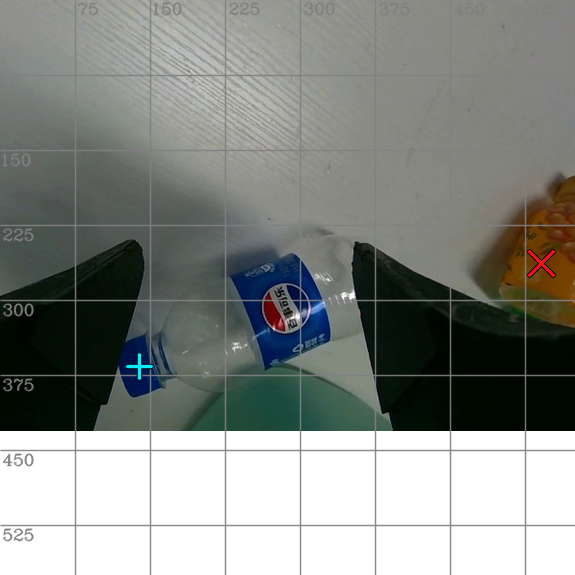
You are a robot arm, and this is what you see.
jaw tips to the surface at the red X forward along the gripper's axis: 2.5in.
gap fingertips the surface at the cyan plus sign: 4.1in.
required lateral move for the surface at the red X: Right.
